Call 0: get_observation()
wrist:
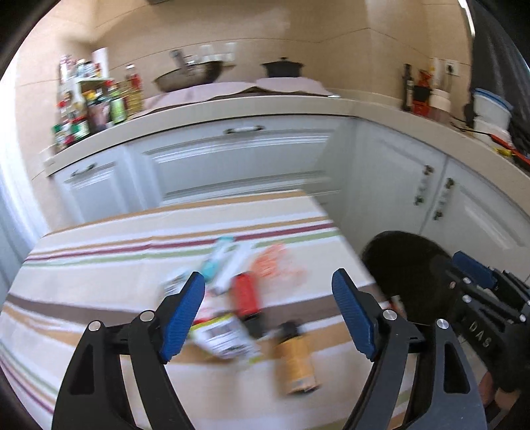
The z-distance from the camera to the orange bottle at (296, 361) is 13.7 cm.
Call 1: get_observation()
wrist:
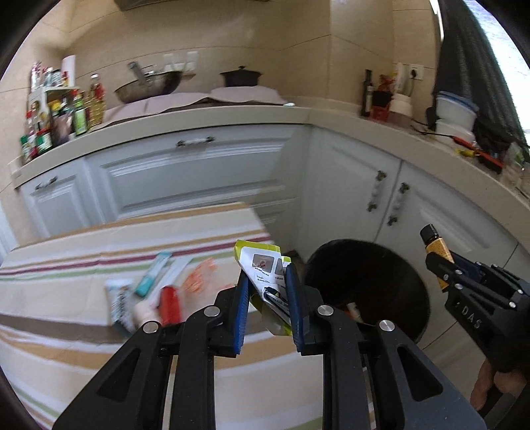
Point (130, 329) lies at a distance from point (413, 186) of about 56.4 cm.
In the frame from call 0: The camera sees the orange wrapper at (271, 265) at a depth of 23.7 cm.
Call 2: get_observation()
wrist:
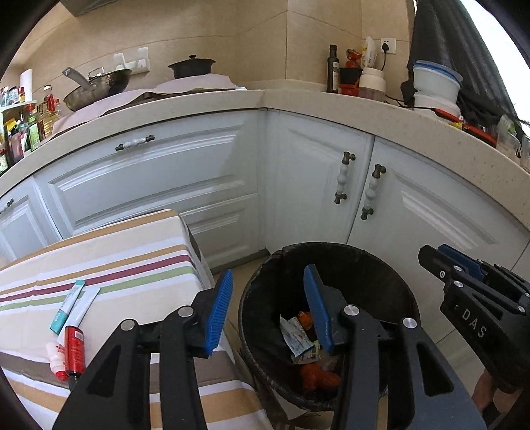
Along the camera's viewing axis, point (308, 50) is 56.3 cm out.
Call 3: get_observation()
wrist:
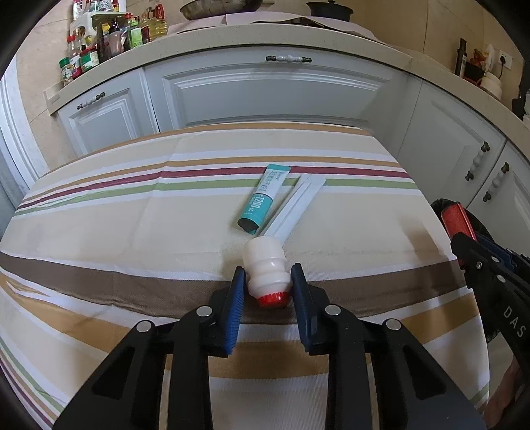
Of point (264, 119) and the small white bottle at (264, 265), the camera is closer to the small white bottle at (264, 265).
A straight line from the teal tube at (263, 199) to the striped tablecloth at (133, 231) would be 11.7 cm long.
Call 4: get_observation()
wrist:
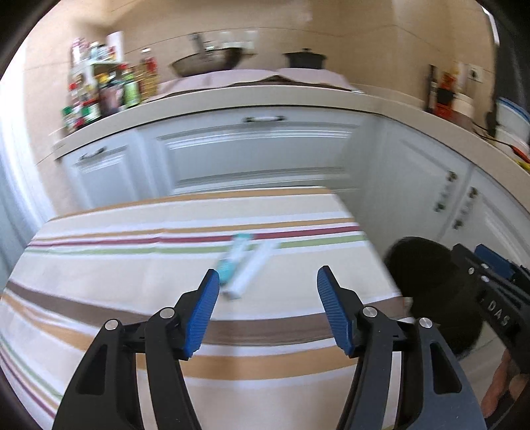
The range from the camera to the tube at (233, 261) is 22.6 cm.
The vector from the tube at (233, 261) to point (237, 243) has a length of 3.3 cm.
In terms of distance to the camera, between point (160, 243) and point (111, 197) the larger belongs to point (111, 197).
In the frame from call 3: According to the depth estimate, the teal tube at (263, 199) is 15.7 cm from the camera.
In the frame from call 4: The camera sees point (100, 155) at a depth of 48.6 cm.
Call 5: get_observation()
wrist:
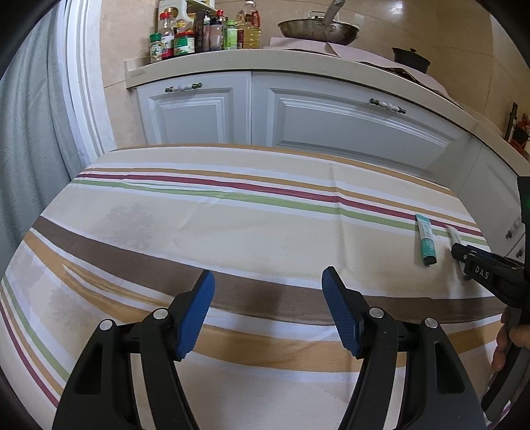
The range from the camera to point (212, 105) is 50.7 cm.
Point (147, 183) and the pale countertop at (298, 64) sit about 45.3 cm from each other.
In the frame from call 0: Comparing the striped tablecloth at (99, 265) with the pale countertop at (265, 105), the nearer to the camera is the striped tablecloth.
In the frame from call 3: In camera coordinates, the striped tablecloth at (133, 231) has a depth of 14.9 cm.
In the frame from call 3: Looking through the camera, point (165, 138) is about 25.6 cm away.
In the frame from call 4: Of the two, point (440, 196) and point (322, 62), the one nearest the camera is point (440, 196).
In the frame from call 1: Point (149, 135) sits 48.8 cm from the camera.
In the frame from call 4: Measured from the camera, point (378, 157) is 64.6 cm away.
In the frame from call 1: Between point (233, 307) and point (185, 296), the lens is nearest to point (233, 307).
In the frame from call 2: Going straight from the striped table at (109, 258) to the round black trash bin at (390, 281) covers 44.0 cm.
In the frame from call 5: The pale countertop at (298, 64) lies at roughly 40.0 cm from the camera.
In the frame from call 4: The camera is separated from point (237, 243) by 25.4 cm.
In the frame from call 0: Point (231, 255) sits 26.2 cm from the camera.
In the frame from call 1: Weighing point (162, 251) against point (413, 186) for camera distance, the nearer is point (162, 251).
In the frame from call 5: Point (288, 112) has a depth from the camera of 52.0 cm.
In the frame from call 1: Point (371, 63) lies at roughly 64.6 cm from the camera.
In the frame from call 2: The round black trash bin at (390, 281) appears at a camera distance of 29.2 cm.
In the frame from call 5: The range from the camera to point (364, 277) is 15.5 cm.
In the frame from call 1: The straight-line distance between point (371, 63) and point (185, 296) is 111.3 cm.
